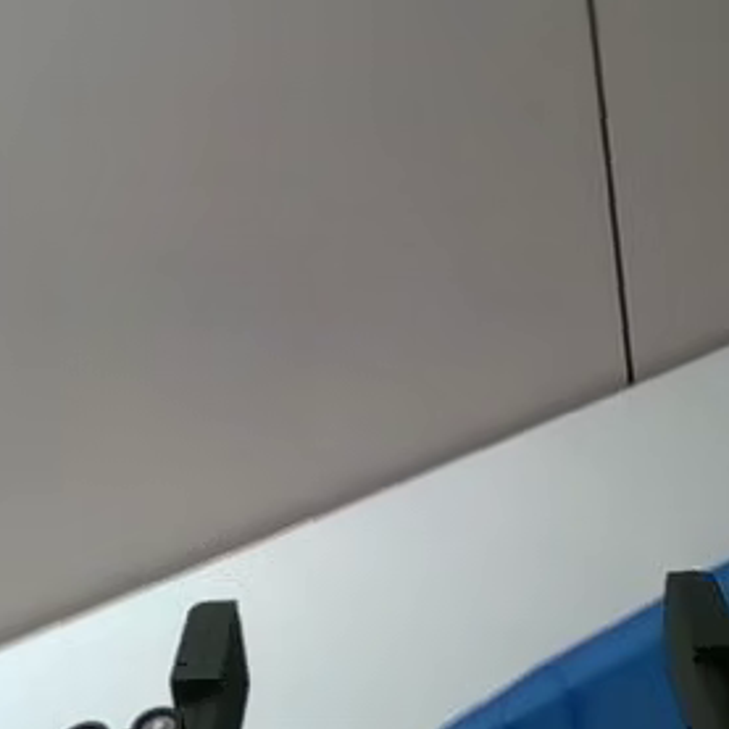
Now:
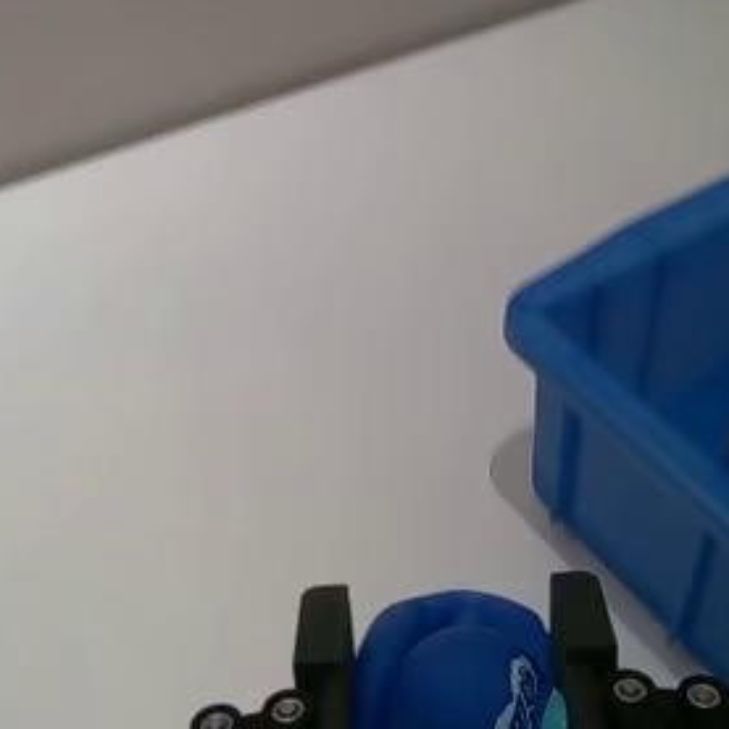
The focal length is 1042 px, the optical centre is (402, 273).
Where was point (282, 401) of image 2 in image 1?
out of view
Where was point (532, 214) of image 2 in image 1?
[530, 621]
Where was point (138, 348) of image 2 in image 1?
out of view
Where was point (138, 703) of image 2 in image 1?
out of view
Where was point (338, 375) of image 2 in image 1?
out of view
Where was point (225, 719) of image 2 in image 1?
on the gripper
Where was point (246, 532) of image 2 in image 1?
out of view
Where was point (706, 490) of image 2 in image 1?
out of view
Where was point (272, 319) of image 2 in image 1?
out of view
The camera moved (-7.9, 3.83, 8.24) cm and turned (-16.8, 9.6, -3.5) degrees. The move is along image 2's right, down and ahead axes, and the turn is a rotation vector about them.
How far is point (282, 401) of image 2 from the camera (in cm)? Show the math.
Same point in image 1: out of view, so can't triangulate
Depth by eye: about 33.4 cm
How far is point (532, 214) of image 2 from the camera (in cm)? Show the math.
Same point in image 1: (530, 621)
Lens distortion: small
With the camera's turn undone = (530, 621) rotated by (16.8, -9.6, 3.5) degrees = (340, 303)
Parallax in x = 340 - 532 = -192 px
Pixels from centre = 340 - 402 = -62 px
Depth = (focal length * move right - pixels from centre * move ahead) / parallax = (1042 * (-7.9) - (-62) * 8.24) / (-192) = (-8231.8 - (-510.88)) / (-192) = -7720.92 / (-192) = 40.2 cm
